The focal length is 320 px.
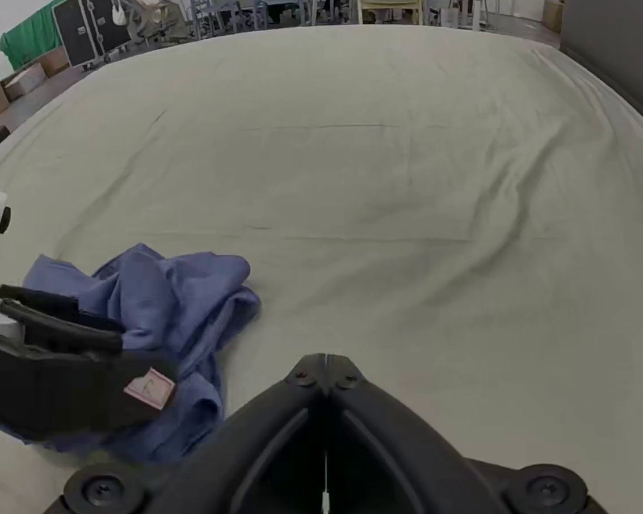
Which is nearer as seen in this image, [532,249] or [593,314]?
[593,314]

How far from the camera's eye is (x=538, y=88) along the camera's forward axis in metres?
0.515

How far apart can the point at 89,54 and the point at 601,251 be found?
5.906 meters

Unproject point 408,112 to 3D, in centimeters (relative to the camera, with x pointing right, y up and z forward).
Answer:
(13.7, 22.5, 45.9)

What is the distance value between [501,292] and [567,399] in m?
0.107

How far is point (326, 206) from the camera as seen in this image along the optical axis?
1.106ft

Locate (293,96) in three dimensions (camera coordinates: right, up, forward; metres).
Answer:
(-0.051, 0.288, 0.533)

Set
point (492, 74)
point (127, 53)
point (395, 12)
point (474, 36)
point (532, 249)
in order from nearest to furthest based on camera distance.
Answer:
1. point (532, 249)
2. point (492, 74)
3. point (474, 36)
4. point (395, 12)
5. point (127, 53)

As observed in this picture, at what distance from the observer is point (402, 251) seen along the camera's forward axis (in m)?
0.287

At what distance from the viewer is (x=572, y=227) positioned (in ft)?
0.923

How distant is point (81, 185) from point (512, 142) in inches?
26.37

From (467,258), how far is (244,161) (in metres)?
0.298

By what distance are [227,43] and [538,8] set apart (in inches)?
245.21

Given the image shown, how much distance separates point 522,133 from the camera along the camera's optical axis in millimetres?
403

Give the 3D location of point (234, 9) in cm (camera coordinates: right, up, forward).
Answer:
(-96.1, 264.5, 271.5)

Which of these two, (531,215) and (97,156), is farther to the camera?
(97,156)

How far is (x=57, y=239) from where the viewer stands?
34.6 cm

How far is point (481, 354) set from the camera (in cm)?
21.7

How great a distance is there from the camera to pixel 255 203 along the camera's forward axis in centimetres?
35.0

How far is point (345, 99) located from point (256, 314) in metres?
0.410

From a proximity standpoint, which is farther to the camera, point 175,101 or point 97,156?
point 175,101

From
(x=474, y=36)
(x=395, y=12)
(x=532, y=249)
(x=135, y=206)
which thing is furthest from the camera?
(x=395, y=12)

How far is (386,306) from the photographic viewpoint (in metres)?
0.253
